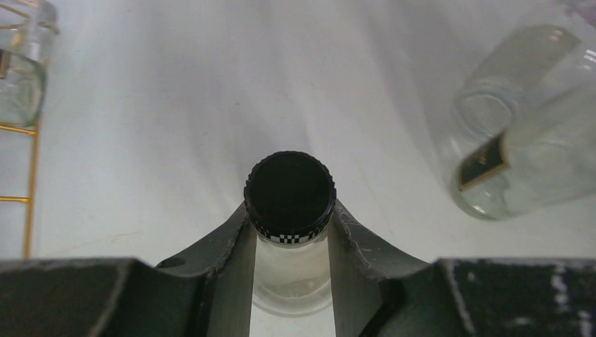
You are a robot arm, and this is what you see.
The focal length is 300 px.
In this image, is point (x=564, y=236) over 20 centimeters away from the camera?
yep
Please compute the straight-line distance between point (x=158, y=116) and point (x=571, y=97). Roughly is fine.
Approximately 41 centimeters.
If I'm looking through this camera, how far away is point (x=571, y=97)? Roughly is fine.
About 22 centimeters from the camera.
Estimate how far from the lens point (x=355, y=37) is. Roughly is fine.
Maybe 45 centimeters.
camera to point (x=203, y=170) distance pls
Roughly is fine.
The depth is 36 centimeters.
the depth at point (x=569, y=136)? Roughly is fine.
Estimated at 22 centimeters.
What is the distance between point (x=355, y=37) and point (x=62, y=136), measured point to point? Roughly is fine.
It comes to 41 centimeters.
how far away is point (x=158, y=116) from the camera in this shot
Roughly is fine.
It's about 38 centimeters away.
